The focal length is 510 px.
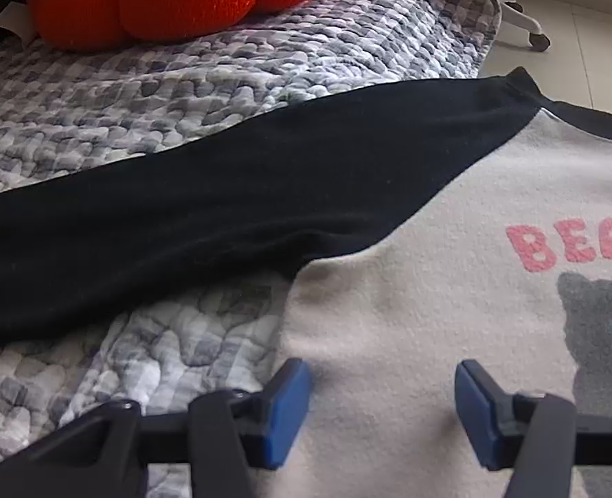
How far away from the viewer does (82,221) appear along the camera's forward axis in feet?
0.856

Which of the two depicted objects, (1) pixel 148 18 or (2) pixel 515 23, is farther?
(2) pixel 515 23

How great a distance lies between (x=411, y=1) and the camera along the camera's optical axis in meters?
0.568

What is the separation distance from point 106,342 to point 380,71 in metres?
0.340

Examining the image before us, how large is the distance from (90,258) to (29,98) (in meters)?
0.263

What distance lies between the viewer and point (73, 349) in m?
0.211

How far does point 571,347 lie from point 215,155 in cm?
20.9

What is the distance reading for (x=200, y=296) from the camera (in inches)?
8.27

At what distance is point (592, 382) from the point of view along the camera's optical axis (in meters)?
0.164

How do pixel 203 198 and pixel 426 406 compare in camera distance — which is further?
pixel 203 198

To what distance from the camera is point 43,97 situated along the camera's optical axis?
15.76 inches

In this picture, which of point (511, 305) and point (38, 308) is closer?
point (511, 305)

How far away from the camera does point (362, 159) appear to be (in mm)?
250

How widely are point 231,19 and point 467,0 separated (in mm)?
332

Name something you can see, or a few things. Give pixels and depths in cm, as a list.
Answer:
- quilted blanket [123,123]: 34.8 cm
- shirt [522,246]: 21.3 cm
- quilt [178,95]: 35.7 cm

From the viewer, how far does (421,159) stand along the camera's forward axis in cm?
24.8

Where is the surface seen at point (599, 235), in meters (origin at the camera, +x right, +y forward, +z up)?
(0.139, 0.216, 0.007)

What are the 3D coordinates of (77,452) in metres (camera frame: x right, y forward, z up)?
(-0.044, 0.085, -0.038)
